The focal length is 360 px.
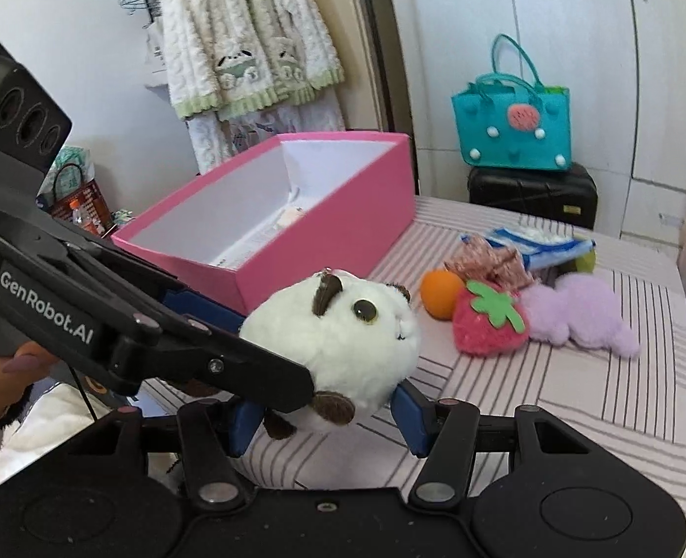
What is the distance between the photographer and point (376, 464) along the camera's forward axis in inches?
8.55

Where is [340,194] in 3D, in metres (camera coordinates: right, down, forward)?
(-0.002, -0.071, 0.304)

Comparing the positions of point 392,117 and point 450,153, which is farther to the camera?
point 450,153

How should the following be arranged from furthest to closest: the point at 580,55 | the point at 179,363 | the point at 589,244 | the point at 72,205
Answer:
the point at 72,205 > the point at 580,55 > the point at 589,244 > the point at 179,363

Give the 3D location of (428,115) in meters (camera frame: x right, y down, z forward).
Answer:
(0.265, -0.505, 1.036)

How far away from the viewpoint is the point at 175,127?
1412 mm

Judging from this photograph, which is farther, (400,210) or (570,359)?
(400,210)

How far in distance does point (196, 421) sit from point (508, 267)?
0.871 ft

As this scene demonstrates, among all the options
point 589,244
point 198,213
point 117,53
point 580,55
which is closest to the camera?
point 589,244

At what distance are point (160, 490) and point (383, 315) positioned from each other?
0.100 meters

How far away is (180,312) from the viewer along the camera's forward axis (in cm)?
18.3

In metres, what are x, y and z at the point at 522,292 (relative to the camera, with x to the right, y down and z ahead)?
(0.149, 0.009, 0.282)

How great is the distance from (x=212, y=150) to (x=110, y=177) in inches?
23.92

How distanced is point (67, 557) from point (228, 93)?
3.557 feet

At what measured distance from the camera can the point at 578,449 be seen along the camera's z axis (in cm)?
6.4

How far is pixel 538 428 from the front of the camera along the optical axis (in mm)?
79

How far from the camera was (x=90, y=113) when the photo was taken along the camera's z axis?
1087 mm

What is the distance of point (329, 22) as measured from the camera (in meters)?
1.059

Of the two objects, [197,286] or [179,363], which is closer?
[179,363]

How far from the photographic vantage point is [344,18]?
1.031 metres

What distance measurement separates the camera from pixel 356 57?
1118mm

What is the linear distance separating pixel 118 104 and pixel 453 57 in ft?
4.102

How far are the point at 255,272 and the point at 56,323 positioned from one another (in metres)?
0.171
